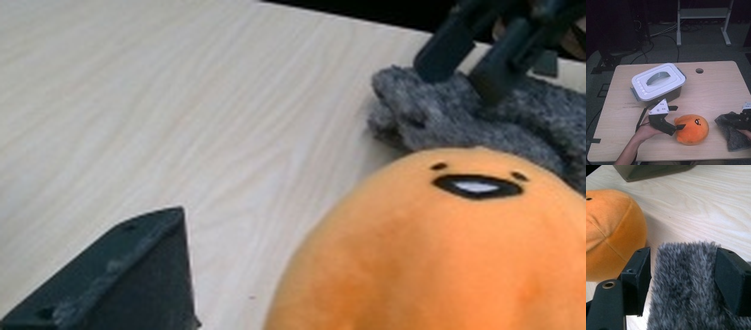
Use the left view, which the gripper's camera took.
Give the range difference of pixel (258, 61) relative to pixel (166, 271). Answer in a sentence.

It's 34.8 cm deeper.

Quick one: depth of pixel (459, 80)? Answer in a sentence.

It's 33.0 cm away.

Pixel (166, 271) from the orange plush toy at (454, 316), distance? Answer in a sentence.

That's roughly 7.5 cm.

Estimate depth: the orange plush toy at (454, 316). Tell me briefly.

Around 12.7 cm.

Which one's nearer, pixel (358, 142) or pixel (159, 82)? Answer in a sentence.

Pretty sure it's pixel (358, 142).

Let me check the distance from pixel (459, 80) to pixel (310, 189). Tell me briefly.

12.1 cm or so.

how far away is pixel (445, 178) from the camera in this shot
Tell me briefly.

16.3 cm.

